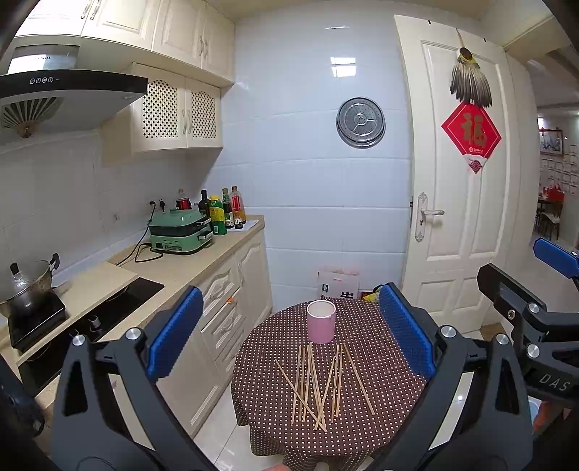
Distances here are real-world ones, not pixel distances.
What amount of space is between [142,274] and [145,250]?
1.065 ft

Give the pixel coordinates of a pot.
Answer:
[29, 286]

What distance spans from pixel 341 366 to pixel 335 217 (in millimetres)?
967

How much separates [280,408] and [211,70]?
149.2cm

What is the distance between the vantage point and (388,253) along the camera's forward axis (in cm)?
131.6

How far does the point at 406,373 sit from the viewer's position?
414 millimetres

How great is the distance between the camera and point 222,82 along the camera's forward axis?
117.5 cm

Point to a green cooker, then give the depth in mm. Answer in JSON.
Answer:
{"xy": [178, 231], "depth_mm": 975}

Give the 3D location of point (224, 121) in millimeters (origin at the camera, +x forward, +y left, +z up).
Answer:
(1348, 447, 692)

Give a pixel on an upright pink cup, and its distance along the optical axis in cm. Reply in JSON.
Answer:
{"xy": [321, 321], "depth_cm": 54.3}

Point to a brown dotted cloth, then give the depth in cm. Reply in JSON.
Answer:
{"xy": [383, 405], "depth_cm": 34.2}

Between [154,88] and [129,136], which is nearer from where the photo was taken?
[129,136]

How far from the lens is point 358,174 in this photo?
4.038ft

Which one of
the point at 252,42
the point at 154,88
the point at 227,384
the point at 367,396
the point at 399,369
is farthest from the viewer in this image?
the point at 252,42

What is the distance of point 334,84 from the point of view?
110.0 cm

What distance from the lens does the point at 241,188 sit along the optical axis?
146.3 centimetres

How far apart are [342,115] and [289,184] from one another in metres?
0.53

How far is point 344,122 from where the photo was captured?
1158 mm

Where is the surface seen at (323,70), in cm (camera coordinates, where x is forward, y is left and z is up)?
(108.6, -19.2, 91.0)

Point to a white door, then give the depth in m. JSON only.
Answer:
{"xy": [460, 203], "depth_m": 0.916}

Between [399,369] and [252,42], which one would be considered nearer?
[399,369]

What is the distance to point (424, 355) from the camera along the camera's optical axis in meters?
0.06

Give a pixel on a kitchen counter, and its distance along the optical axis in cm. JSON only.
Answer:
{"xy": [188, 265], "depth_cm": 91.0}
